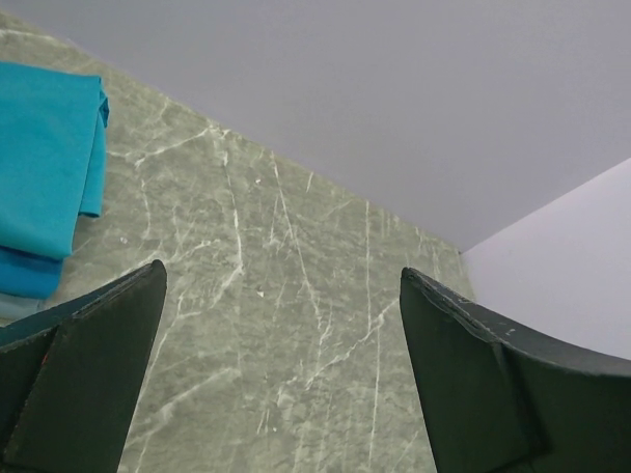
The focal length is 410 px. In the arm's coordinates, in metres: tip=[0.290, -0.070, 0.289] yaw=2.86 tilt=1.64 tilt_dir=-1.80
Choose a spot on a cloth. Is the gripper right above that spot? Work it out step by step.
Cloth: at (36, 120)
Where the gripper would land: (61, 449)
Offset right in the image ≈ -0.134 m
Offset up in the image ≈ 0.216 m
Image right, in the arm's axes = (cos(yaw), sin(yaw)) = (cos(2.86), sin(2.86)) = (-0.961, 0.278)
Image up, in the arm's axes = (-sin(yaw), cos(yaw)) = (-0.278, -0.961)
Move = offset right × image right + offset up × image up = -0.134 × (-0.961, 0.278) + 0.216 × (-0.278, -0.961) = (0.069, -0.245) m
New position = tip + move = (0.290, -0.070) + (0.069, -0.245) = (0.359, -0.315) m
Length of the move = √(0.069² + (-0.245)²) = 0.255 m
Lined up (within 0.02 m)? 0.255 ≥ 0.02, so no
